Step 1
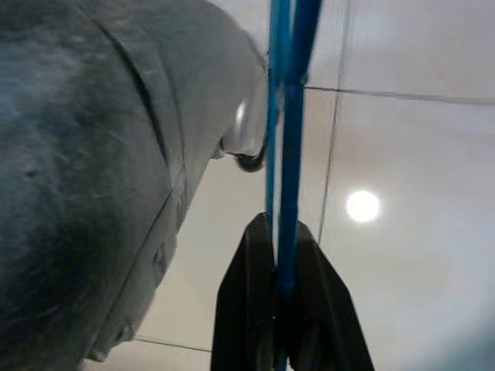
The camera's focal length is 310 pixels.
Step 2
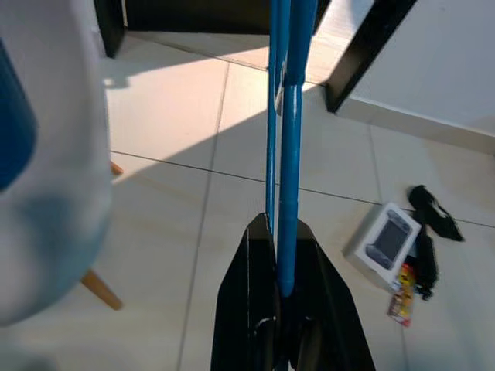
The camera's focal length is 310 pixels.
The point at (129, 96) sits 40 inches from the camera.
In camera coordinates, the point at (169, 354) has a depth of 29 inches.
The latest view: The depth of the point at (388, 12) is 36 inches.
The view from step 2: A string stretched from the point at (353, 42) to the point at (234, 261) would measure 47 inches.
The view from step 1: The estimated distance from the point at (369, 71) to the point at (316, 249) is 24 inches.
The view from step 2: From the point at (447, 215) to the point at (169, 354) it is 38 inches.
